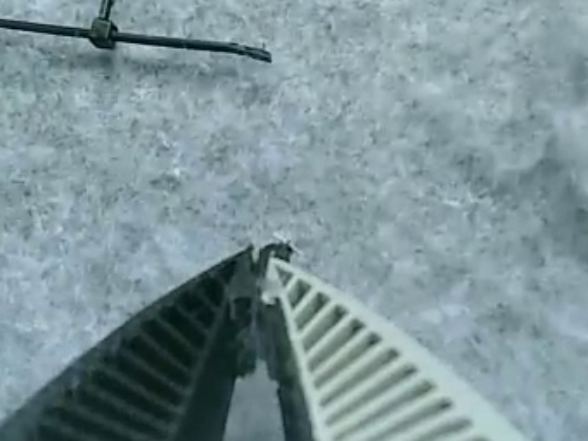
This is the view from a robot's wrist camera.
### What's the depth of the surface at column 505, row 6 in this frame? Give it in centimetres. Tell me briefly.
The surface at column 505, row 6 lies at roughly 13.9 centimetres from the camera.

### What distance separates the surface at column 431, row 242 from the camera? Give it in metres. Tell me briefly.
The surface at column 431, row 242 lies at roughly 0.137 metres from the camera.

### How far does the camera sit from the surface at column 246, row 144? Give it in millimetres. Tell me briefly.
From the viewpoint of this photo, the surface at column 246, row 144 is 145 millimetres away.

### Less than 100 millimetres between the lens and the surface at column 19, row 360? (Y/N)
N.

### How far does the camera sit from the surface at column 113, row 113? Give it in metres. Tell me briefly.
The distance between the lens and the surface at column 113, row 113 is 0.152 metres.

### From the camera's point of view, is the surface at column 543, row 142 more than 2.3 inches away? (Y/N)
Y.

